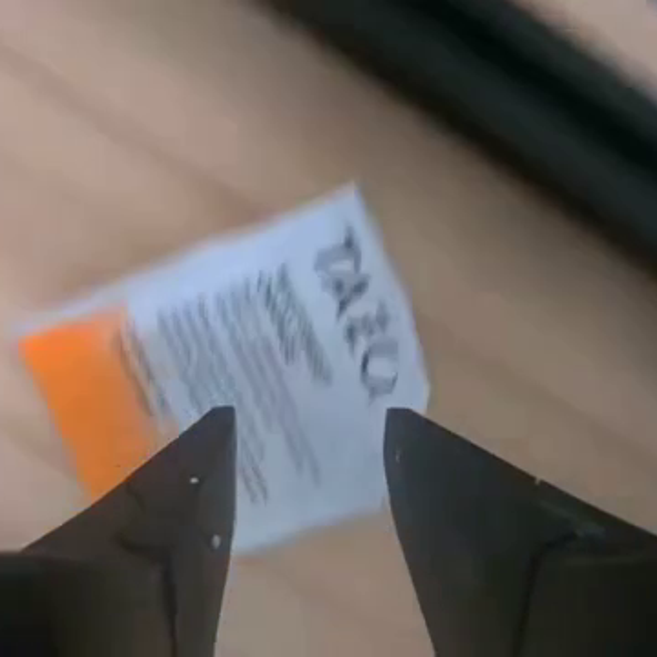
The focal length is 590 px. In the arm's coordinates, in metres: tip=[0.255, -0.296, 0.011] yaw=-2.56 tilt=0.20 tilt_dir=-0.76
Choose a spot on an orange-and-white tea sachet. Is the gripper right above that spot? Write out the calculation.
Orange-and-white tea sachet: at (232, 373)
Where the gripper would land: (315, 401)
Offset right in the image ≈ -0.018 m
Offset up in the image ≈ 0.006 m
Image right, in the arm's axes = (cos(yaw), sin(yaw)) = (cos(-2.56), sin(-2.56)) = (-0.836, -0.549)
Image up, in the arm's axes = (-sin(yaw), cos(yaw)) = (0.549, -0.836)
Move = offset right × image right + offset up × image up = -0.018 × (-0.836, -0.549) + 0.006 × (0.549, -0.836) = (0.018, 0.005) m
Goal = tip + move = (0.255, -0.296) + (0.018, 0.005) = (0.273, -0.291) m
Length of the move = √(0.018² + 0.005²) = 0.019 m
Lined up (within 0.02 m)? 0.019 < 0.02, so yes
